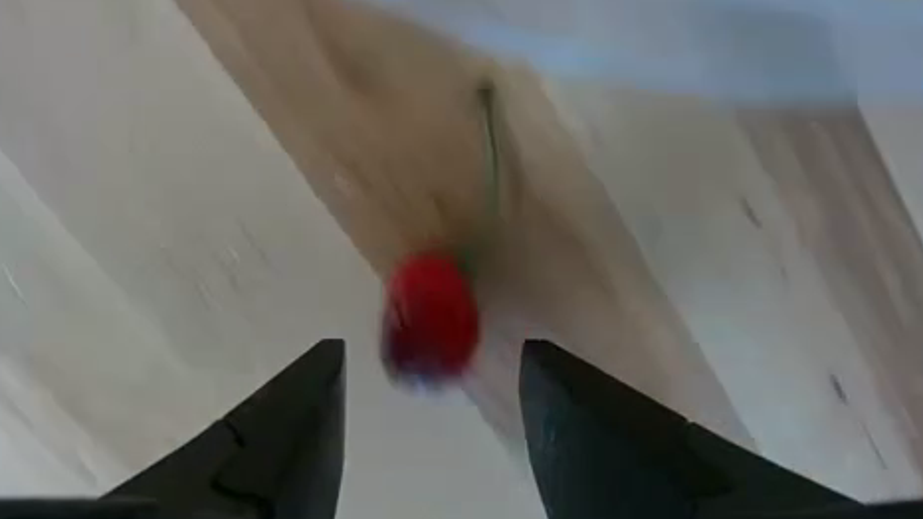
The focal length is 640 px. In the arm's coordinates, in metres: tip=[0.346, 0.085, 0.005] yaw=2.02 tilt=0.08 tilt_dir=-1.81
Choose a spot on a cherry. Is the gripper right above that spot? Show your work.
Cherry: at (430, 313)
Where the gripper would land: (445, 356)
Gap right in the picture ≈ -0.003 m
Gap up in the picture ≈ 0.008 m
Picture right, in the arm's axes = (cos(yaw), sin(yaw)) = (cos(2.02), sin(2.02)) = (-0.434, 0.901)
Picture up, in the arm's axes = (-sin(yaw), cos(yaw)) = (-0.901, -0.434)
Move = gap right × picture right + gap up × picture up = -0.003 × (-0.434, 0.901) + 0.008 × (-0.901, -0.434) = (-0.006, -0.006) m
Target = tip + move = (0.346, 0.085) + (-0.006, -0.006) = (0.340, 0.079) m
Distance to move = √((-0.006)² + (-0.006)²) = 0.008 m
Lined up (within 0.02 m)? 0.008 < 0.02, so yes
